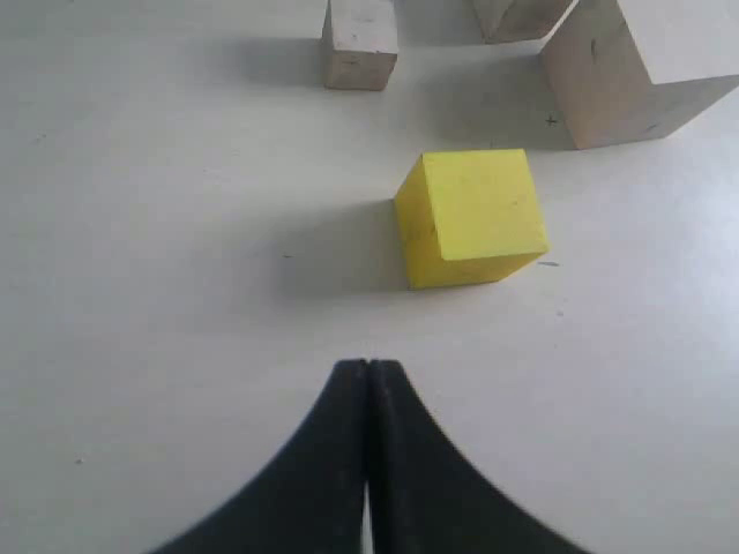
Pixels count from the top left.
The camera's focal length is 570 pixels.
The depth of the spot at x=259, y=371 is 0.303 metres.
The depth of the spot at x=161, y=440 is 0.283 metres.
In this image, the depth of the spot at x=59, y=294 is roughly 0.295 metres.
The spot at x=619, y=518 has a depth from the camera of 0.316 metres.
